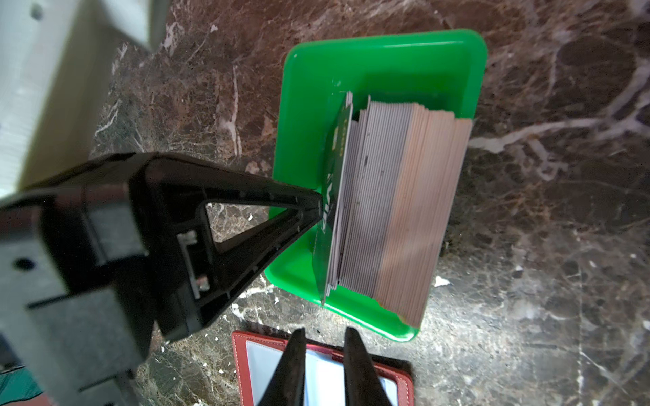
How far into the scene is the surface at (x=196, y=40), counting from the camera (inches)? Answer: About 8.3 in.
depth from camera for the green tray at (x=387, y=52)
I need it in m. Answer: About 0.106 m.
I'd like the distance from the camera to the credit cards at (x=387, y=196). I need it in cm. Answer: About 10.3 cm.
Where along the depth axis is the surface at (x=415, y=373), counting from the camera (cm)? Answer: About 15.1 cm.
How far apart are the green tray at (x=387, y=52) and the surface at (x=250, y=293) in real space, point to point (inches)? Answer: About 8.0 in.
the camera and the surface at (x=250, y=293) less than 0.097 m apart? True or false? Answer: False.
